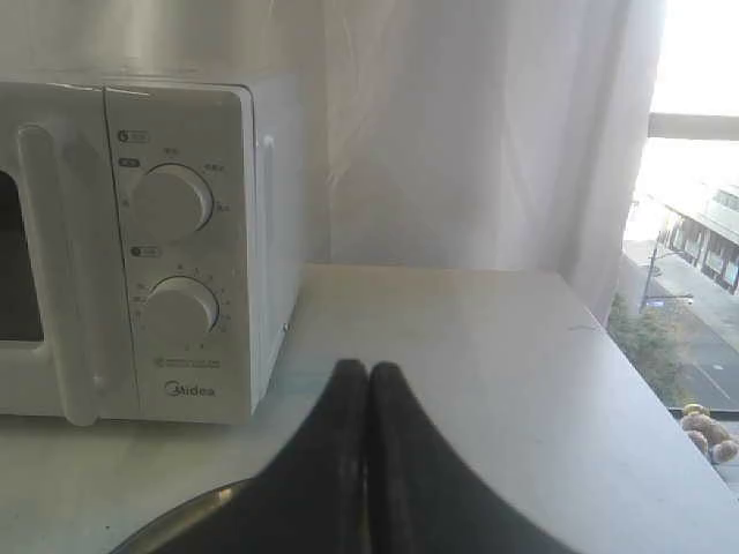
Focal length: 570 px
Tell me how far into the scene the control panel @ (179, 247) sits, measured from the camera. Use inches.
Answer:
Maybe 13.6 inches.
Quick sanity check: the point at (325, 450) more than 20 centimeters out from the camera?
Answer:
No.
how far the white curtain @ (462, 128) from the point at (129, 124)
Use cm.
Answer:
I get 42.4 centimeters.
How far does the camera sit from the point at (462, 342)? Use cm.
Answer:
It's roughly 52.2 centimeters from the lens.
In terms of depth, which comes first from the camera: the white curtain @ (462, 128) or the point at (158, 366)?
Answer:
the point at (158, 366)
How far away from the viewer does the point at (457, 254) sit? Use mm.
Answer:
Roughly 713 millimeters from the viewpoint.
